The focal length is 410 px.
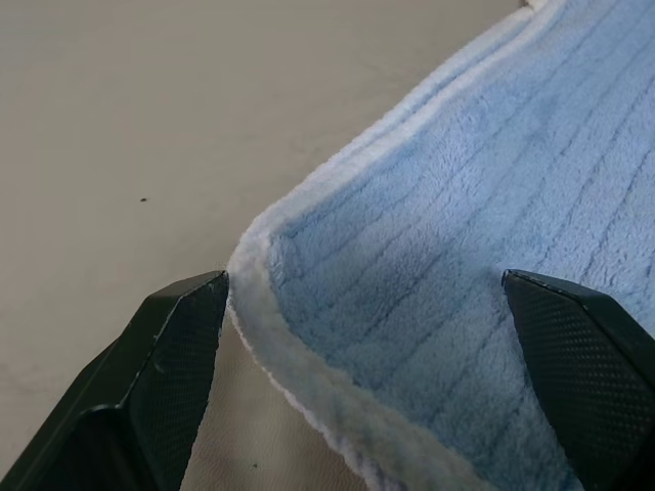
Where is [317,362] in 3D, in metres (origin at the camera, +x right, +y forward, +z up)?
(-0.002, 0.089, -0.026)

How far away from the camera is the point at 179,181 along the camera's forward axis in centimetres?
14.7

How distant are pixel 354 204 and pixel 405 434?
6.1 centimetres

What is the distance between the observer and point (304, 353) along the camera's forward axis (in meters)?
0.091

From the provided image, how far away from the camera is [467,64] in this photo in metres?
0.146

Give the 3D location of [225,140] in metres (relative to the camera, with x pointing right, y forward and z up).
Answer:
(-0.040, 0.159, 0.042)

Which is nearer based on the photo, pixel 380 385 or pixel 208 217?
pixel 380 385

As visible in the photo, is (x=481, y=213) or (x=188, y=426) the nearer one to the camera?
(x=188, y=426)

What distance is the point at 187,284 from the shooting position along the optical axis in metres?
0.083

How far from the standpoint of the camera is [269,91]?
17.7cm

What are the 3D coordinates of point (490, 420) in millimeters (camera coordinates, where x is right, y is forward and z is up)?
(35, 85, -37)

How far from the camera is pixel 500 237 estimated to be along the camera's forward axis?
0.113 meters

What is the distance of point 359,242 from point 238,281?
33mm

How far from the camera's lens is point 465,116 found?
0.130 m

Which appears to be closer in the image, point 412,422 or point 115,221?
point 412,422

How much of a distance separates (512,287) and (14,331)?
137 mm

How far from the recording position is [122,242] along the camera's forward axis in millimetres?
133

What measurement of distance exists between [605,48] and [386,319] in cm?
14.7

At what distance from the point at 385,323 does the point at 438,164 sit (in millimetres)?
54

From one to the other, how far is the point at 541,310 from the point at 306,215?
6.1 cm

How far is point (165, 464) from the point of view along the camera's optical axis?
0.209 ft
